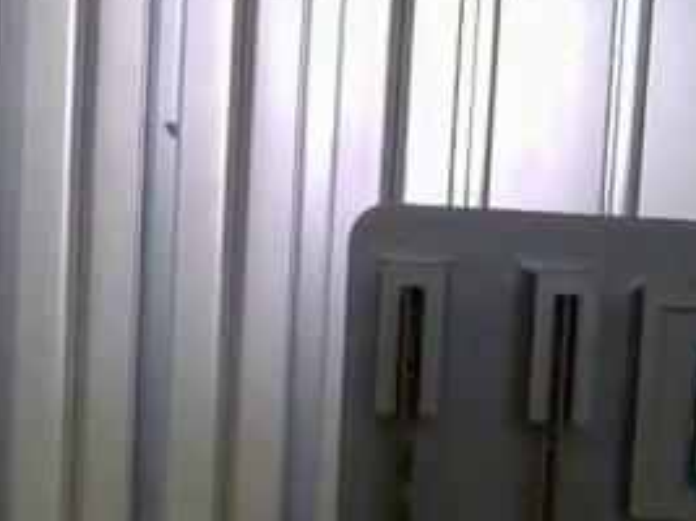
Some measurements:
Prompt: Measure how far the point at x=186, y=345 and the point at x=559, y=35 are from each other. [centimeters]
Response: I get 12.5 cm.

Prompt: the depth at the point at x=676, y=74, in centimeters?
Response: Approximately 26.2 cm.

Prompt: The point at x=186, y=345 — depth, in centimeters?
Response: Around 27.1 cm.

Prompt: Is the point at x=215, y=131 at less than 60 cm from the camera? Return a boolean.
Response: true

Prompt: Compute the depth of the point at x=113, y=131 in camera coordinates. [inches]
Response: Estimated at 10.7 in.

